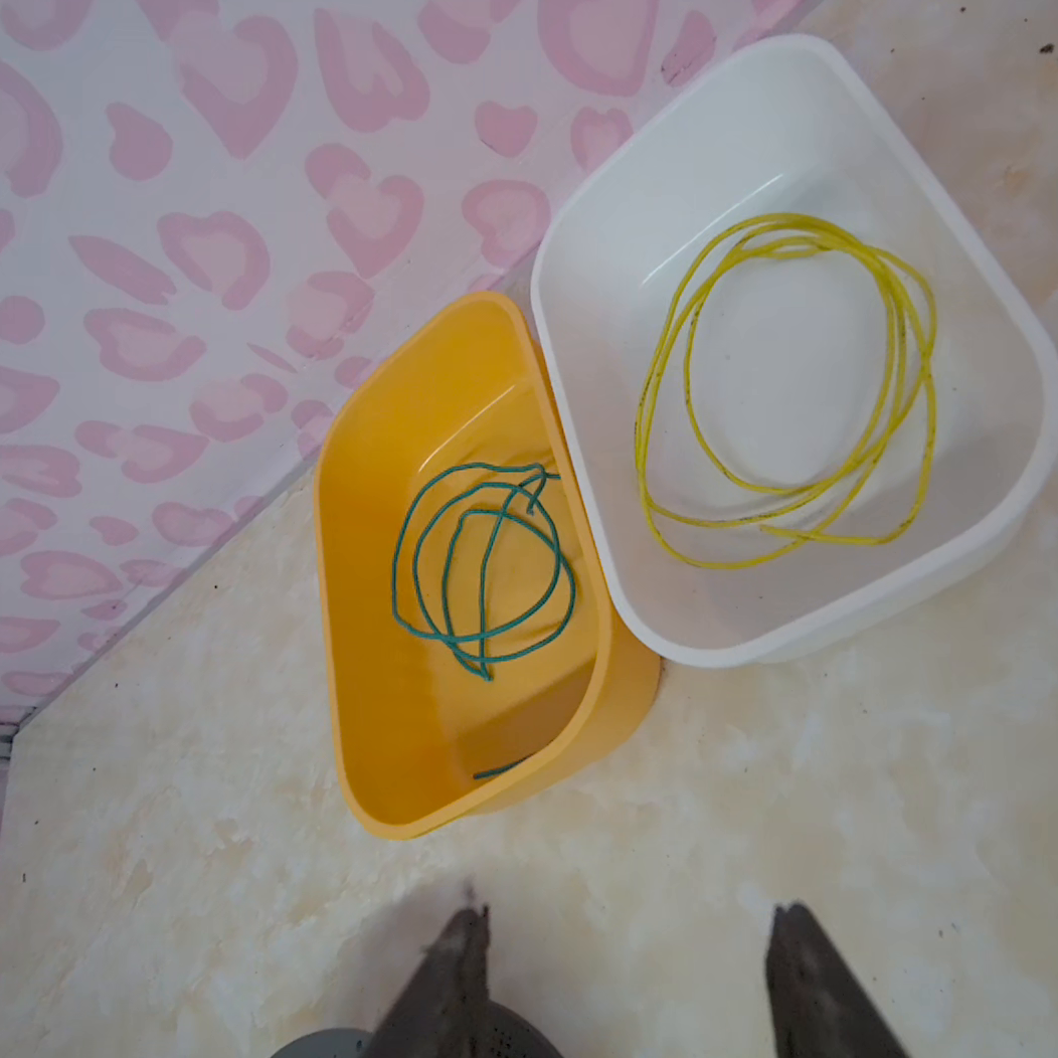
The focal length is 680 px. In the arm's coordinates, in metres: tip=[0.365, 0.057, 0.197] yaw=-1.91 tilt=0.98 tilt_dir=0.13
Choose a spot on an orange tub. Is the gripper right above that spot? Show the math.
Orange tub: at (459, 403)
Where the gripper would land: (910, 877)
Offset right in the picture: about -0.222 m
Offset up in the picture: about 0.246 m
Picture right, in the arm's axes = (cos(yaw), sin(yaw)) = (cos(-1.91), sin(-1.91)) = (-0.333, -0.943)
Picture up, in the arm's axes = (-sin(yaw), cos(yaw)) = (0.943, -0.333)
Move = offset right * picture right + offset up * picture up = -0.222 * (-0.333, -0.943) + 0.246 * (0.943, -0.333) = (0.306, 0.127) m
Goal = tip + move = (0.365, 0.057) + (0.306, 0.127) = (0.671, 0.184) m
Distance to move = sqrt(0.306^2 + 0.127^2) = 0.331 m
Lined up (within 0.02 m)? 0.331 >= 0.02, so no
